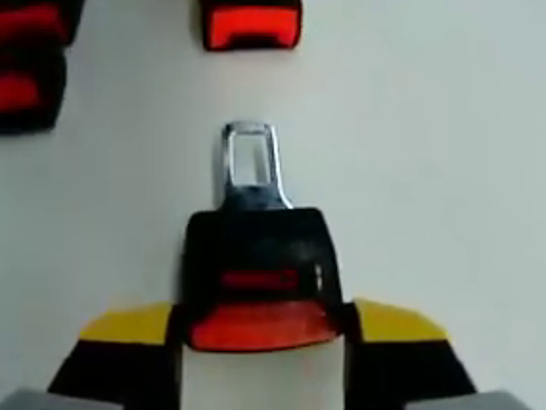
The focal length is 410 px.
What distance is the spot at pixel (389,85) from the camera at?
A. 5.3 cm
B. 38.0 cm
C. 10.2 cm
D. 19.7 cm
D
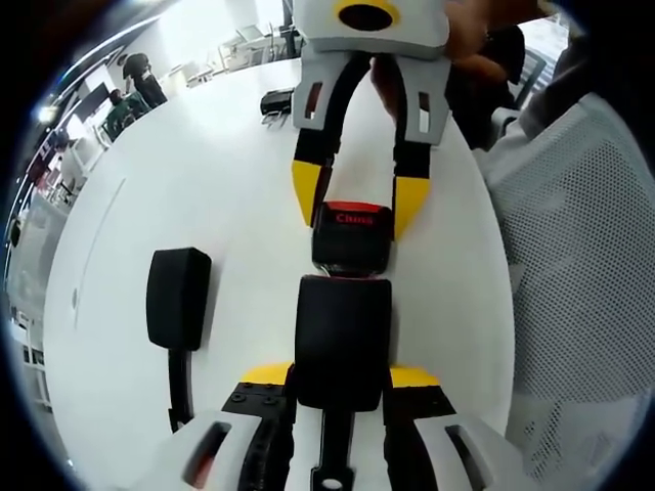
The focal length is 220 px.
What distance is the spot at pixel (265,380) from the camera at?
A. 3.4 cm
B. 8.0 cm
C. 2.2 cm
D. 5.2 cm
B
